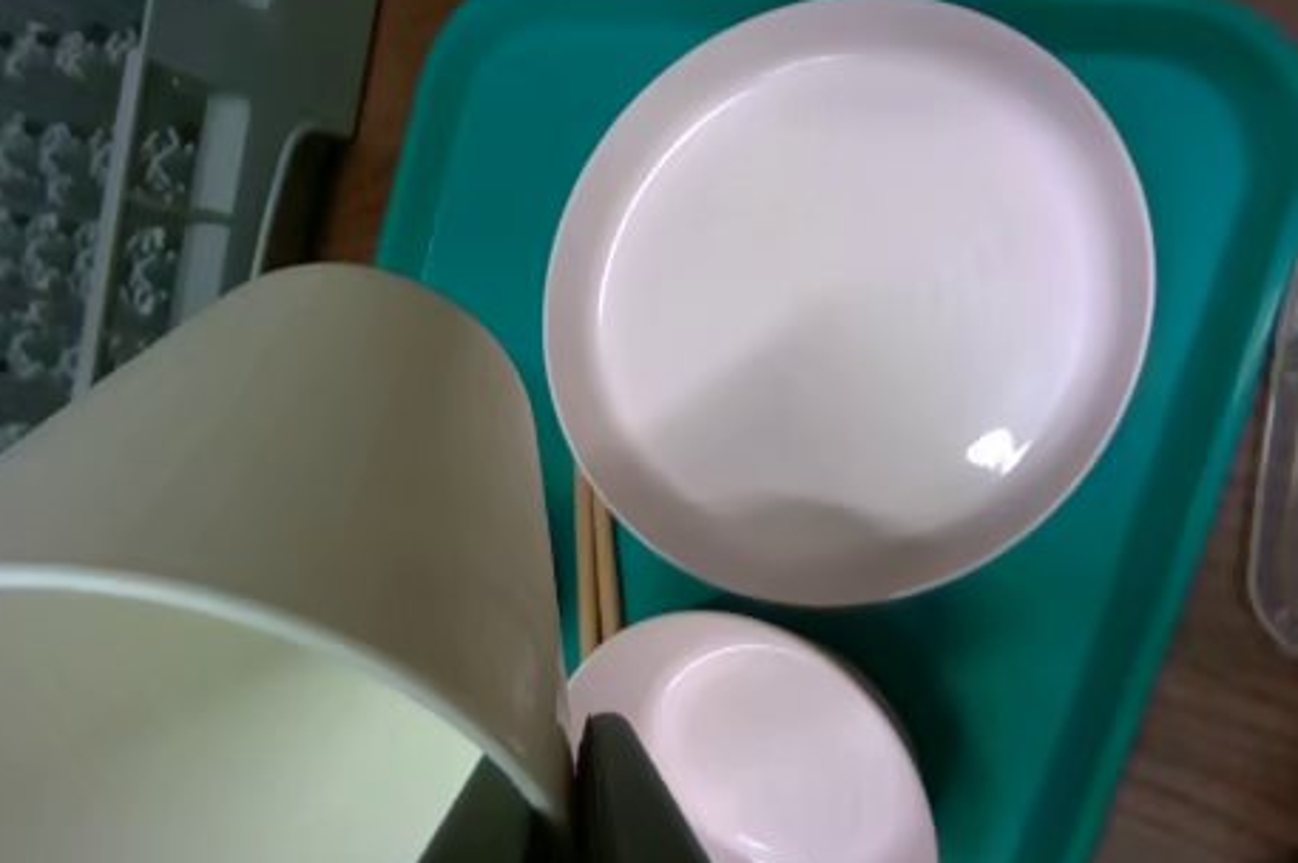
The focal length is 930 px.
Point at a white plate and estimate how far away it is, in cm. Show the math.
Pixel: (850, 276)
Edge pixels: (546, 299), (1151, 299)
Span in the image = 1151 − 546 = 605 px
True span ≈ 18.4 cm
Distance from the camera = focal length × true span / span in the image = 930 × 18.4 / 605 = 28.3 cm
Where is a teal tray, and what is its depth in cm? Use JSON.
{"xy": [1009, 660], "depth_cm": 26.5}
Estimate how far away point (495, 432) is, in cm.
10.8
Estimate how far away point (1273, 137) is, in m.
0.230
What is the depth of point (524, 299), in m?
0.362
